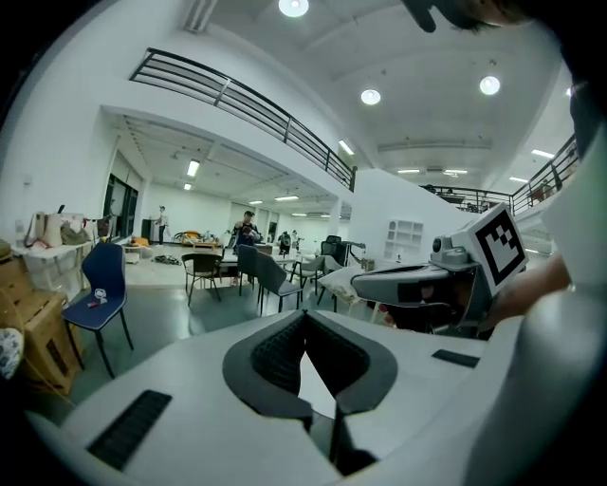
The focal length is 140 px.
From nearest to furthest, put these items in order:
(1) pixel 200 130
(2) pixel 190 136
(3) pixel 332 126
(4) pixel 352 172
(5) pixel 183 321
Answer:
(5) pixel 183 321, (1) pixel 200 130, (2) pixel 190 136, (3) pixel 332 126, (4) pixel 352 172

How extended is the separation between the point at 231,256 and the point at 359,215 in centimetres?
423.8

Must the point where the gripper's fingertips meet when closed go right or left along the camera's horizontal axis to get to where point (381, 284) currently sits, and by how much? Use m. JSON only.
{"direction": "right", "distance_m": 0.074}

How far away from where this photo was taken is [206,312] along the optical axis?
4.851 ft

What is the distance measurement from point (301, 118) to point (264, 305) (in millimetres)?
4518

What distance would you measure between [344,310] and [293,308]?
855 mm

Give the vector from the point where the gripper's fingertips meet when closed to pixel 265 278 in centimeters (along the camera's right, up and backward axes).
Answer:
(-44.4, -38.7, -146.7)

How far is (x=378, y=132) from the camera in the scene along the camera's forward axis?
5249mm

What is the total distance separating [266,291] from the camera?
248.7 cm

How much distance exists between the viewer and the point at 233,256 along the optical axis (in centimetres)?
262.5

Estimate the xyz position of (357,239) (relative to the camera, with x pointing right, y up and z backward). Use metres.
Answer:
(1.867, 0.008, -4.840)

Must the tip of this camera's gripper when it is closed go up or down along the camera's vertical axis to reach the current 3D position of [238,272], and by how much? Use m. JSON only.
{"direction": "down", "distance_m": 0.573}

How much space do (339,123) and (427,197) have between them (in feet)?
12.581

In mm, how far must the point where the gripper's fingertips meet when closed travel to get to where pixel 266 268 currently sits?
1503

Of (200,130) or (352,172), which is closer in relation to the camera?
(200,130)

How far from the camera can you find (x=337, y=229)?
4514 mm

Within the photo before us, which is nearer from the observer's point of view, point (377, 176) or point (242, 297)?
point (242, 297)

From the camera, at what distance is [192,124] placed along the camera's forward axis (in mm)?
1472

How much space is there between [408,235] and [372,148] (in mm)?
4959

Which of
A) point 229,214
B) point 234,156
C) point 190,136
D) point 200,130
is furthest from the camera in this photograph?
point 229,214

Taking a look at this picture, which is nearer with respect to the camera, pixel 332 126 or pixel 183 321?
pixel 183 321

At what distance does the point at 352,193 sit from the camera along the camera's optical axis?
16.584ft

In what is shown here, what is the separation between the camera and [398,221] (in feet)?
12.770

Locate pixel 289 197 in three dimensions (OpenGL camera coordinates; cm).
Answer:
(-51.6, 158.4, -528.7)

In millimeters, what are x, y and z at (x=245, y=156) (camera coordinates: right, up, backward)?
(-1362, 1961, -2962)

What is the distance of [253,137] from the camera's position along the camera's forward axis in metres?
2.217

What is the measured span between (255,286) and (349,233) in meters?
3.741
